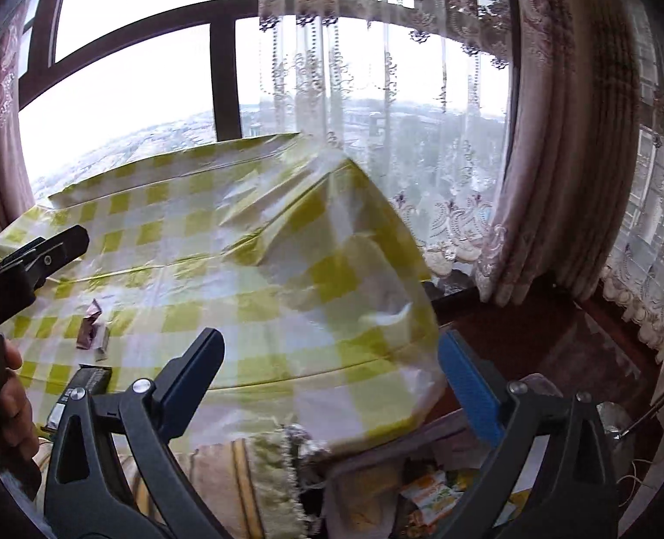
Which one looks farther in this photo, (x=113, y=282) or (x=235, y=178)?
(x=235, y=178)

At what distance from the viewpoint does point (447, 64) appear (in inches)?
23.05

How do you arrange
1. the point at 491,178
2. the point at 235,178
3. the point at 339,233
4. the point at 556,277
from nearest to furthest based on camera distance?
1. the point at 339,233
2. the point at 235,178
3. the point at 491,178
4. the point at 556,277

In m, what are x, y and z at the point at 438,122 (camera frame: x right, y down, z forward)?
(0.333, -0.455, 0.692)

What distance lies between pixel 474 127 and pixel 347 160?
0.67m

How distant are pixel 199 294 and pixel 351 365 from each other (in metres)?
0.24

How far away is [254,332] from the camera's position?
305 mm

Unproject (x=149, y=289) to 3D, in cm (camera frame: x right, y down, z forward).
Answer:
(-29.5, 3.6, 35.9)

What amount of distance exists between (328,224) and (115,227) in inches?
19.14

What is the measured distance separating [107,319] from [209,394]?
0.24 m

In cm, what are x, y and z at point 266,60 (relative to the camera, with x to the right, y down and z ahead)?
(-17.3, -54.4, 52.5)

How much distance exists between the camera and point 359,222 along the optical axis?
314 millimetres

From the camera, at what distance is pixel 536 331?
102.3cm

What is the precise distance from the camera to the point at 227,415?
0.22m

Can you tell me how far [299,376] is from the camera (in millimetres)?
260

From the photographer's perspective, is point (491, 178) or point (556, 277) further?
point (556, 277)

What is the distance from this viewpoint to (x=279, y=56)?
1.696 ft

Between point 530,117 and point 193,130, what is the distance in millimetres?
1071

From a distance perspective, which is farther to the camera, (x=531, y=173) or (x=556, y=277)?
(x=556, y=277)

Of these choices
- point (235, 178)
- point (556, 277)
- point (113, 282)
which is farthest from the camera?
point (556, 277)

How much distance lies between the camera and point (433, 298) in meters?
1.08

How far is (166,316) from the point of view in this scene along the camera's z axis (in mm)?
320

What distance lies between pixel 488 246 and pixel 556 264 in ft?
2.10
